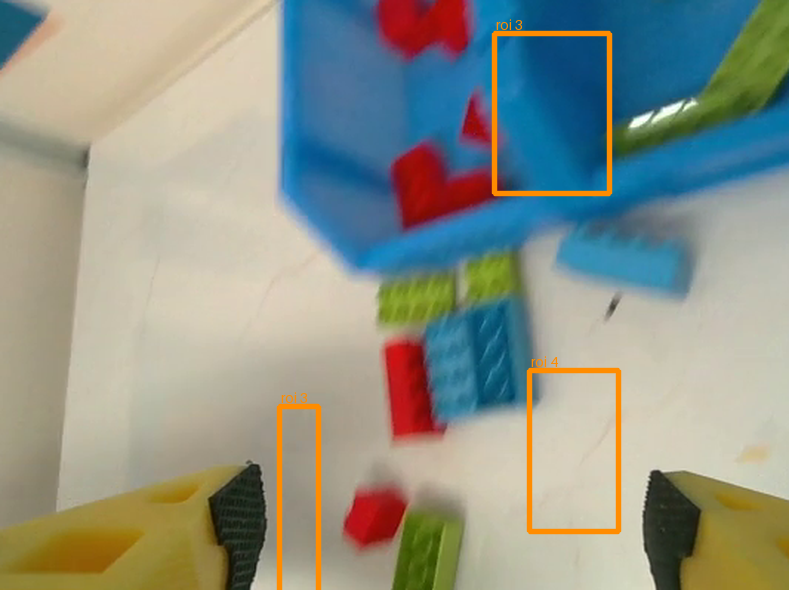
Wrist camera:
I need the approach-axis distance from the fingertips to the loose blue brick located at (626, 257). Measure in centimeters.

approximately 20.0 centimetres

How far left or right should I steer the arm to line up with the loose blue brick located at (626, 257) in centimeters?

right: 8.7 centimetres

